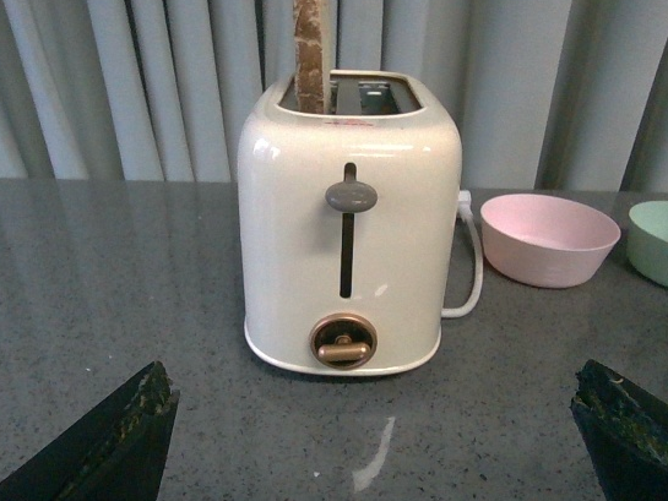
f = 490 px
The distance between the lens and the toaster @ (347, 259) is 0.259 meters.
The distance between the lens and the bread slice @ (311, 39) is 0.299 meters.
The distance between the lens and pixel (272, 496) is 0.240 meters.
The distance between the lens and pixel (487, 183) is 0.645 meters.
